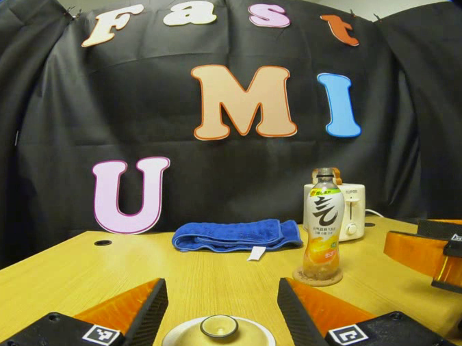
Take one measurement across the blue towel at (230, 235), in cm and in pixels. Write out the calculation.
True size ≈ 32.3 cm
Edges: (172, 238), (298, 233)
Apparent size = √((298 - 172)² + (238 - 233)²) = 126 px
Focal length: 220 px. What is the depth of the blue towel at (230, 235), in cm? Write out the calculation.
Distance = focal length × true size / apparent size = 220 × 32.3 / 126 = 56.4 cm
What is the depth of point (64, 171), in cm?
64.3
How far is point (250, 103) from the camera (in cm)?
66.8
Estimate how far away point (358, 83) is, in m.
0.638
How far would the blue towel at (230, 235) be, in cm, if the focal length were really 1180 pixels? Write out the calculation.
Distance = focal length × true size / apparent size = 1180 × 32.3 / 126 = 302.5 cm
